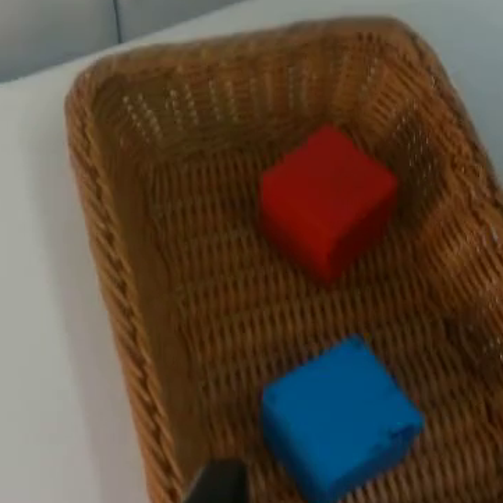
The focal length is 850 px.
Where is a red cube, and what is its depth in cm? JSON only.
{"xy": [326, 197], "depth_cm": 40.8}
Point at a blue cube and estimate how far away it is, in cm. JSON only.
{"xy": [339, 422], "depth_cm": 35.3}
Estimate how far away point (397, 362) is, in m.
0.43
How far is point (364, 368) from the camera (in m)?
0.37
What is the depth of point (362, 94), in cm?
47.9
